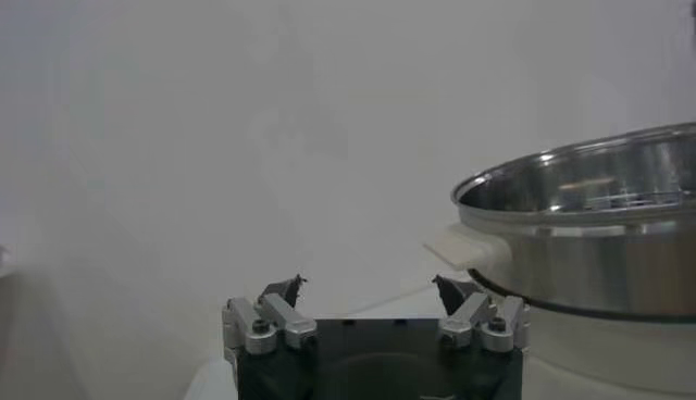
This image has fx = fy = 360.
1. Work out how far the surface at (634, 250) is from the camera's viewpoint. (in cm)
21.4 centimeters
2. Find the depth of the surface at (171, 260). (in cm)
58.4 centimeters
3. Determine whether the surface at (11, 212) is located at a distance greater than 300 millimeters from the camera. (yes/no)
yes
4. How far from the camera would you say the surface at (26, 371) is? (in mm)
576 millimeters
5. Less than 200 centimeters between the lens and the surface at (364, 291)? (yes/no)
yes
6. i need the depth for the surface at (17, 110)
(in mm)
510 millimeters
